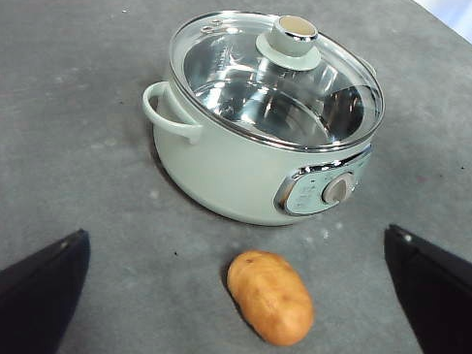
I need to line up with the pot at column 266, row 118. How far sideways? In inches, please.
right: 1.4 inches
For alignment with the potato, is a left correction of the hand required? True or false?
false
For the potato, give the up-or-down offset from the gripper's boresight in the wrist image. In inches, please.
down: 6.8 inches
In 3D, how far are the fingertips from the lid? In inches, please.
about 13.2 inches
